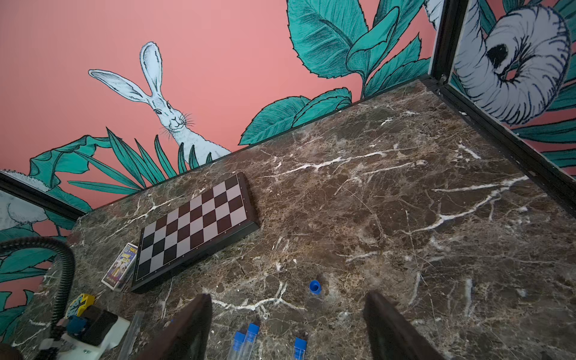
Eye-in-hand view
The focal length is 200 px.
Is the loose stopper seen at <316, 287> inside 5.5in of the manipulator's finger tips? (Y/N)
N
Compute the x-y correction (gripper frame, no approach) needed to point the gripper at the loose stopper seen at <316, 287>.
right 1.8in, down 6.9in
